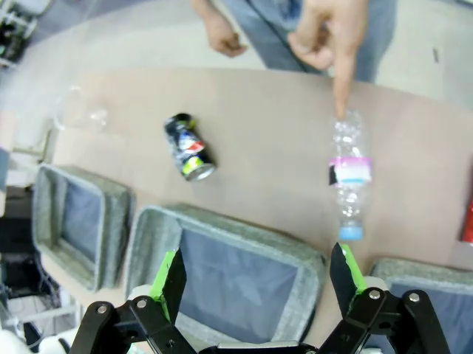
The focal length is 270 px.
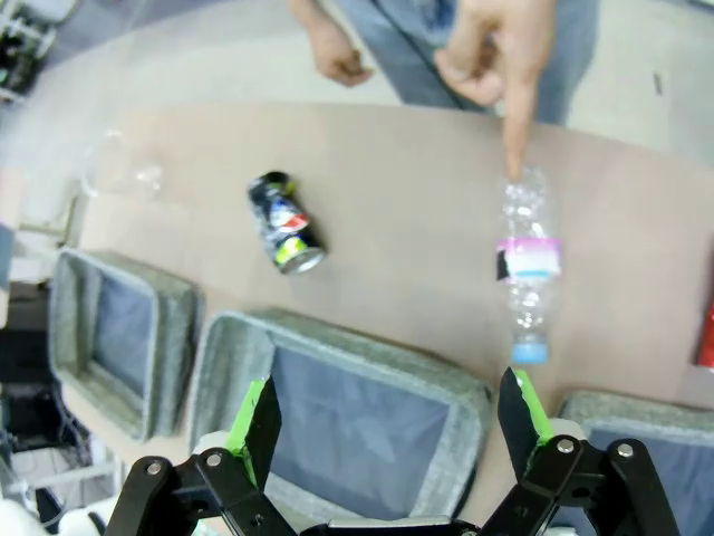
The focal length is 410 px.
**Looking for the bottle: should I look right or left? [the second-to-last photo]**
Right.

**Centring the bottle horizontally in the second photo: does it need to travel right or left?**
Left.

